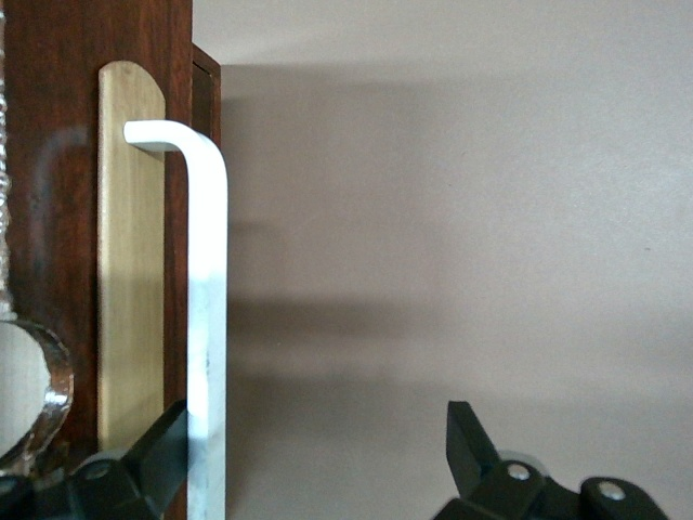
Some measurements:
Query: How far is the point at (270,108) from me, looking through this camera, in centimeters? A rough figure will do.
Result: 29cm
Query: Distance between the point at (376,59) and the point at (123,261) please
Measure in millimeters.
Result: 210mm
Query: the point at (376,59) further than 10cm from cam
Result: Yes
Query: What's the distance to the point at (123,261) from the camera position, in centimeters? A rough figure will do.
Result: 14cm
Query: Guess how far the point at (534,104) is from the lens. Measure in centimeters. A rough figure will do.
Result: 25cm
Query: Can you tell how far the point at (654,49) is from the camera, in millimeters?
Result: 228mm
